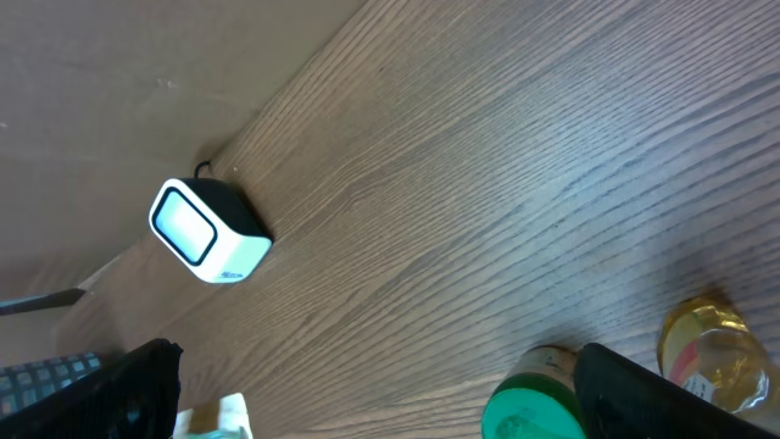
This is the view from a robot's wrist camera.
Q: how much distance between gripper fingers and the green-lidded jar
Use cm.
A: 19.3 cm
